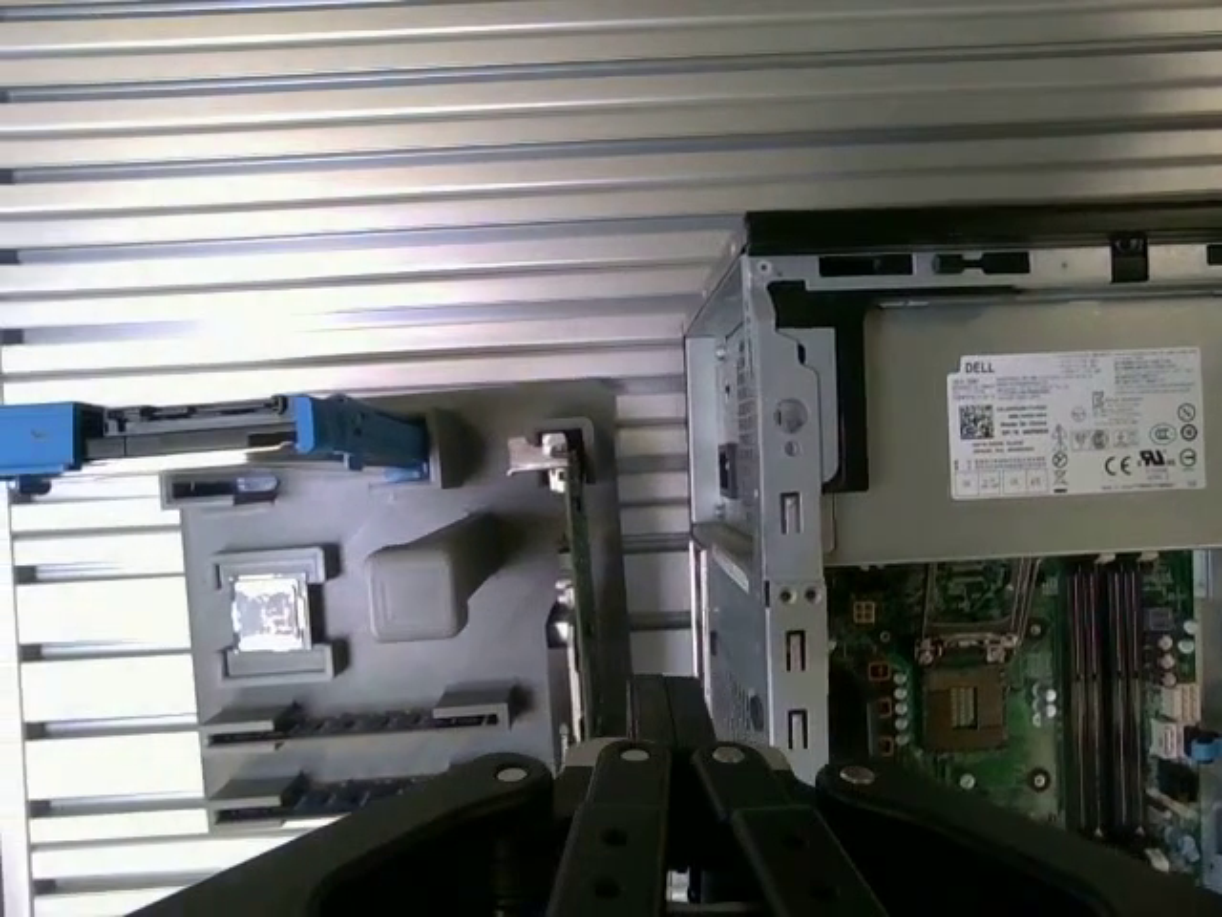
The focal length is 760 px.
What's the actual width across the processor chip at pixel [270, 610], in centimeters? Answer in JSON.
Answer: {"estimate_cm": 3.7}
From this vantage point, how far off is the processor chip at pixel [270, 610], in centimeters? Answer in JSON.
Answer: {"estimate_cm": 36.0}
